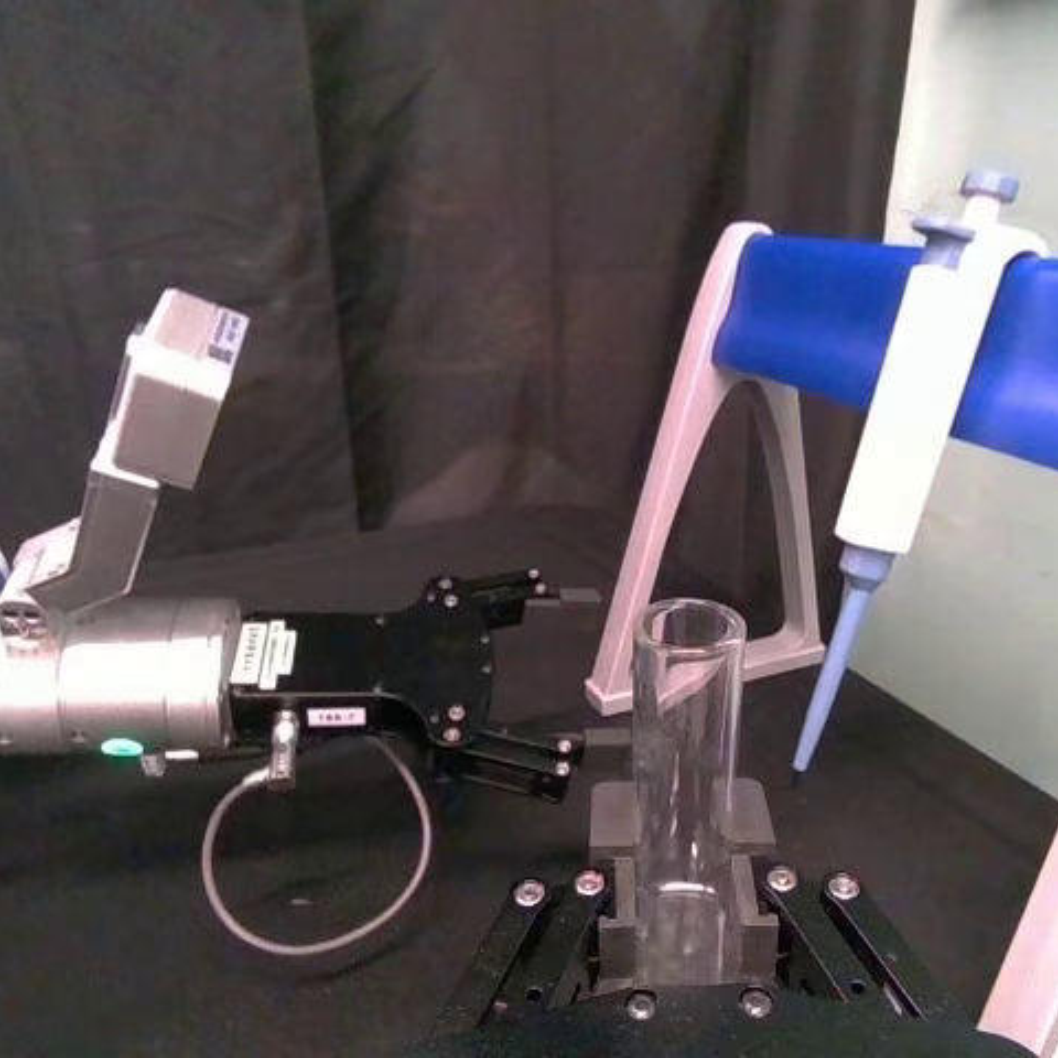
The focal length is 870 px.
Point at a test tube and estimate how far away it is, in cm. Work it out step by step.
Location: (693, 935)
Edges: (638, 792), (730, 792)
Apparent size = 730 - 638 = 92 px
Real size ~ 1.5 cm
Distance from the camera = focal length * real size / apparent size = 870 * 1.5 / 92 = 14.2 cm
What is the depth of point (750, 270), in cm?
44.1
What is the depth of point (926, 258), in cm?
30.2
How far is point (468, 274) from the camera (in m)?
0.735
